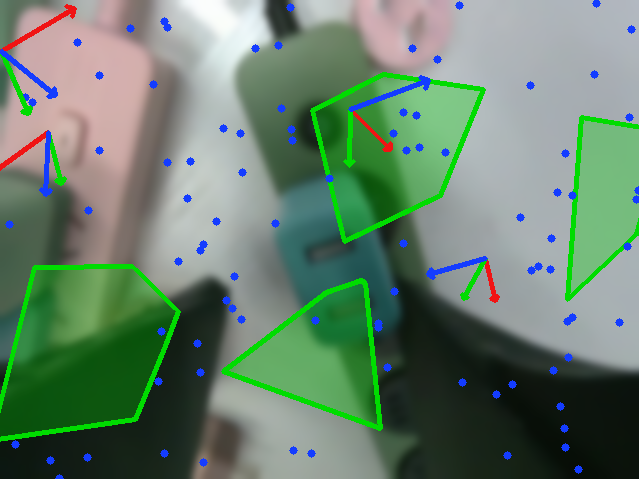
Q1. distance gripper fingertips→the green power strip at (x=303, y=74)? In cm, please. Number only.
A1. 7.5

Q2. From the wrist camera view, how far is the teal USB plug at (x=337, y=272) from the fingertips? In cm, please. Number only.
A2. 5.0

